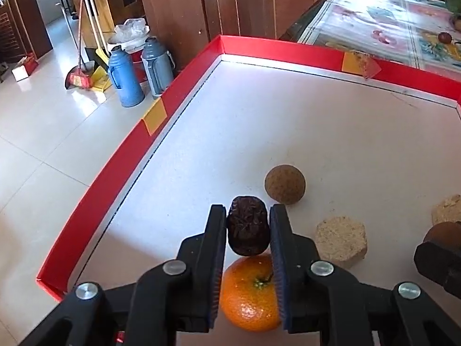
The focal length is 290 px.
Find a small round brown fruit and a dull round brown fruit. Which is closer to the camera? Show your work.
Small round brown fruit: at (247, 216), depth ≈ 11.5 cm
Dull round brown fruit: at (283, 183), depth ≈ 15.3 cm
Depths: 11.5 < 15.3
Closer: small round brown fruit
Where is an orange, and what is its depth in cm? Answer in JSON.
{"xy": [247, 292], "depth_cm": 10.1}
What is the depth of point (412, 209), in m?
0.155
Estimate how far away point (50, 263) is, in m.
0.113
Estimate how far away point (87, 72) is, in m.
1.891
